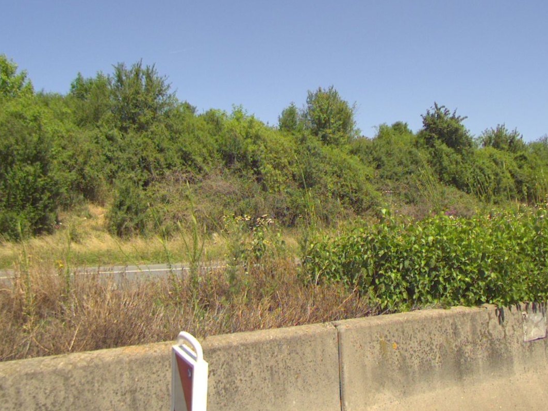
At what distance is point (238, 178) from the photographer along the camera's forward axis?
29.2 metres

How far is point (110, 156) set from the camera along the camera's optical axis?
27.1m

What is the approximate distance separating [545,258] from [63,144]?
24764 millimetres

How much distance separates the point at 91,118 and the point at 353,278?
87.7ft

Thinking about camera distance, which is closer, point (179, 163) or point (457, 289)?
point (457, 289)

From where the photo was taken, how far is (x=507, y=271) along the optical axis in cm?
404

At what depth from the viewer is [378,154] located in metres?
37.5

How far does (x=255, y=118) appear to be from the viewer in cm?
3381

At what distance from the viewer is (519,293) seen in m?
3.93

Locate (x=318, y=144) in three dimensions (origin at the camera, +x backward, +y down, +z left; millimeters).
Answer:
(-34304, -3925, -2931)

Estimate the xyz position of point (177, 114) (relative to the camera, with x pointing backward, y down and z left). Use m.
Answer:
(-30.06, -5.22, 5.82)

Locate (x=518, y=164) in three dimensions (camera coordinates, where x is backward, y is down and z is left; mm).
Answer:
(-47702, -3635, -22310)

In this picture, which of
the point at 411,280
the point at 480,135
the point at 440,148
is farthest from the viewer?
the point at 480,135

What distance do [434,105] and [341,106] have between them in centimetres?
955

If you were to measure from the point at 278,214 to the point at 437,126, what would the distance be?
20504 millimetres

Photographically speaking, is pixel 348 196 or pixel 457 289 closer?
pixel 457 289

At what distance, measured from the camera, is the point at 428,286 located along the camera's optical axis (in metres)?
3.79

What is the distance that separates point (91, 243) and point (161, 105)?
44.7 ft

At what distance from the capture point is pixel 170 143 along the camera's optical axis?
2929 cm

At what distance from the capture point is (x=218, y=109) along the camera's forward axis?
32878 millimetres

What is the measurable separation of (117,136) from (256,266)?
25339 mm

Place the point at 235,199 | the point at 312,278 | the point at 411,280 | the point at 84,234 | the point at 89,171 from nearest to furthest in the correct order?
1. the point at 411,280
2. the point at 312,278
3. the point at 84,234
4. the point at 89,171
5. the point at 235,199

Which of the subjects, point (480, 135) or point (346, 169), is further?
point (480, 135)
